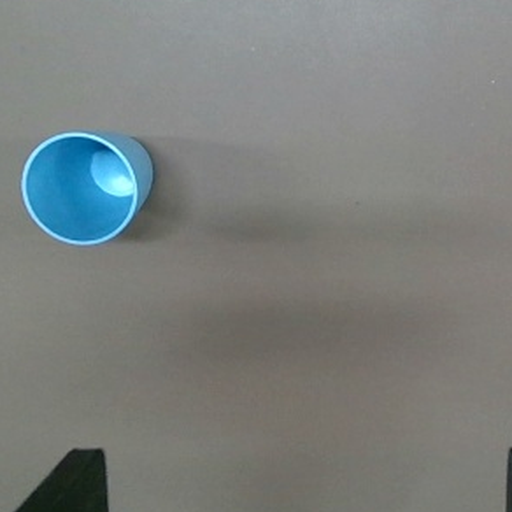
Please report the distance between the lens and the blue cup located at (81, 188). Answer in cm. The camera is 53.8 centimeters from the blue cup located at (81, 188).
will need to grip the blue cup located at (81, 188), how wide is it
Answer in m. Maybe 0.090 meters.
